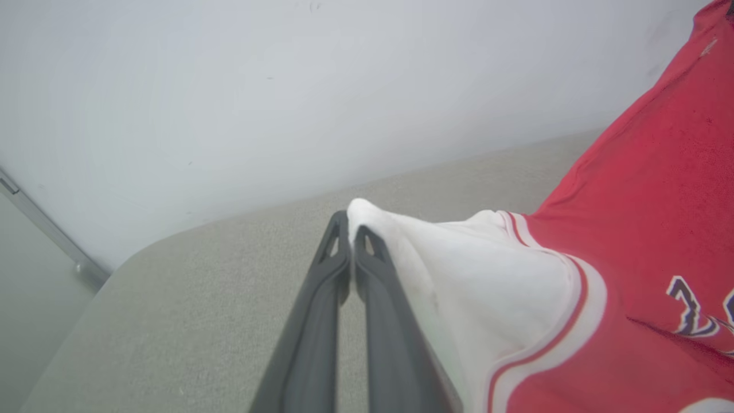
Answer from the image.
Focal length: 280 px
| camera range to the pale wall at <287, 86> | 51.2 cm |
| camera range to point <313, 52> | 48.9 cm |
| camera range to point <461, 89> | 56.8 cm |
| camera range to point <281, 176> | 60.6 cm |
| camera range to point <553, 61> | 56.6 cm |
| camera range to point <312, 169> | 60.8 cm |
